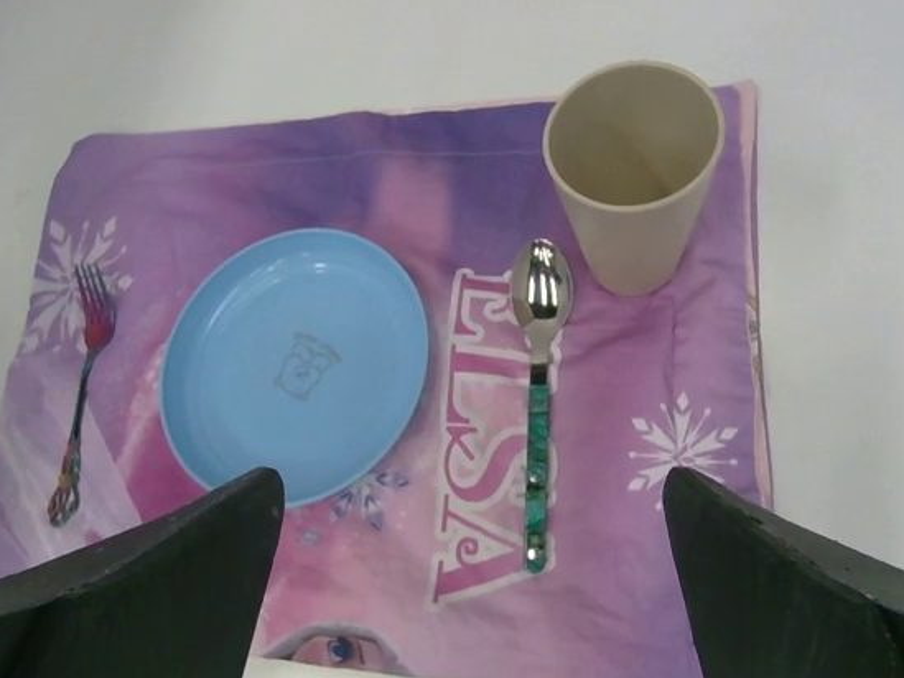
left/right shift for the teal handle near (537, 487) (cm; use signs: + is left) = -3
left/right shift for the plate near (298, 348) (cm; use signs: + is left) = +13
left/right shift for the green-handled utensil near (540, 283) (cm; positive means left) = -4
forward gap from fingertips along the tool axis to the plate near (298, 348) (cm) = 24
the green-handled utensil near (540, 283) forward separation from the fingertips along the tool axis (cm) = 25
